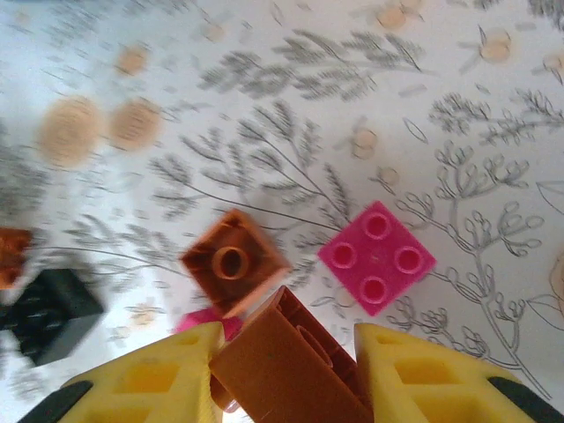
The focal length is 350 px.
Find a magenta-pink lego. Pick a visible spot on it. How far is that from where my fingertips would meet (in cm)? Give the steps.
Where the fingertips would meet: pixel (288, 342), depth ≈ 9.3 cm
Magenta-pink lego: pixel (376, 259), depth ≈ 12.5 cm
Forward = object depth - fingertip depth = 12.5 - 9.3 = 3.2 cm
Right of the fingertips ≈ 3.2 cm
Down from the fingertips ≈ -1.8 cm
Total distance = √(forward² + right² + down²) = √(3.2² + 3.2² + (-1.8)²) = 4.9 cm
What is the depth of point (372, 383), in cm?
7.2
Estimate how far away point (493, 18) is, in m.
0.15
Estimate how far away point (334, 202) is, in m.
0.15
